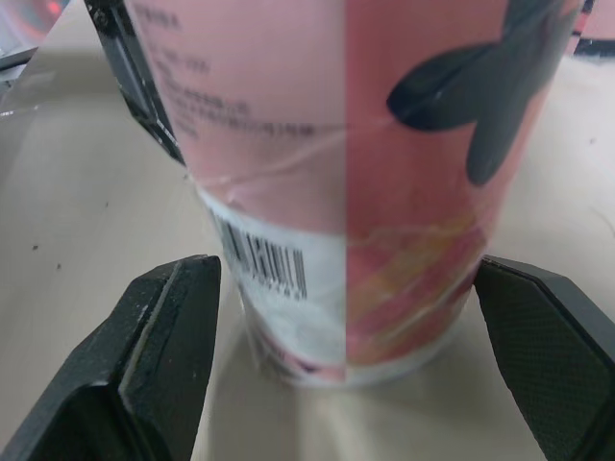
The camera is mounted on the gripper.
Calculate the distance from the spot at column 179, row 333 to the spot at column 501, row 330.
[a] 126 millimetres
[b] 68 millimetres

[b]

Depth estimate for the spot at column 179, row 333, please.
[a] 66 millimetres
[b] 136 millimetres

[a]

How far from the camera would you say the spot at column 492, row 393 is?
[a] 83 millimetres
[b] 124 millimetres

[a]

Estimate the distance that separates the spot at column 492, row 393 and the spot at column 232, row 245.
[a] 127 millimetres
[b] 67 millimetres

[b]

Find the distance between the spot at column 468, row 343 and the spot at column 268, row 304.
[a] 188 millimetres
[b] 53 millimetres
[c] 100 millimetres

[b]

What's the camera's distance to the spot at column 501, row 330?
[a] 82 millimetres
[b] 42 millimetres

[a]

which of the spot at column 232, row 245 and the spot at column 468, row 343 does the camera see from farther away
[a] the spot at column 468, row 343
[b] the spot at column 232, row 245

[a]

